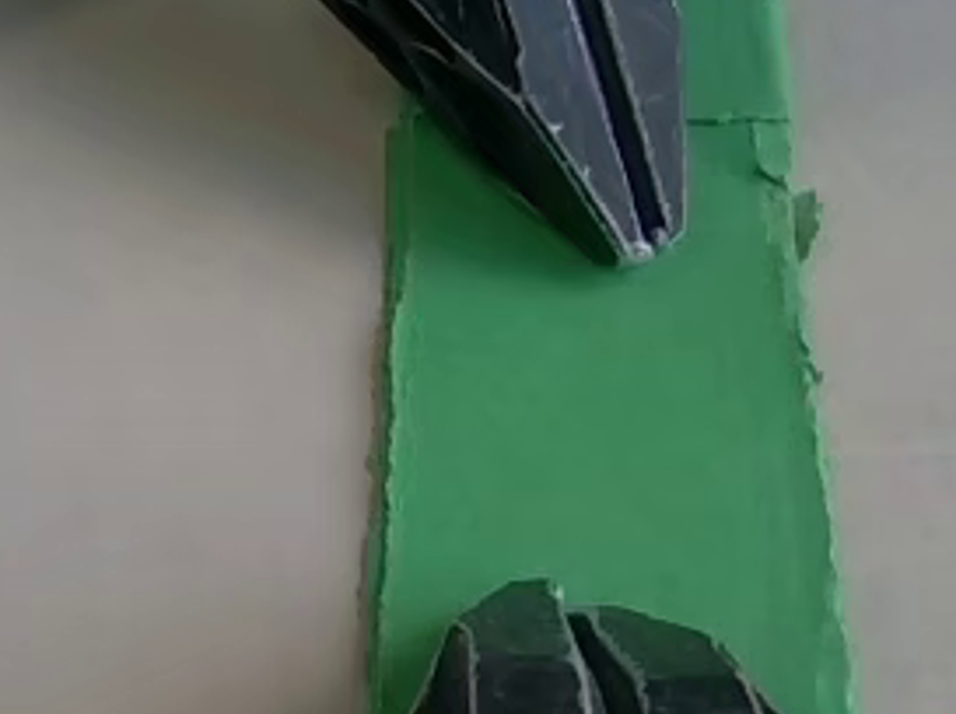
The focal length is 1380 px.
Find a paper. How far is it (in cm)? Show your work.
Position in the image: (607, 435)
Opposite edges: (387, 300), (810, 267)
Span in pixels = sqrt((810 - 387)^2 + (300 - 267)^2) = 424 px
True span ≈ 3.9 cm
Depth = focal length * true span / span in pixels = 1380 * 3.9 / 424 = 12.7 cm
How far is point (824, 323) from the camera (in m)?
0.124
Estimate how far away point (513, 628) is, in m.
0.088
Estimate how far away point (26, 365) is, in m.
0.125
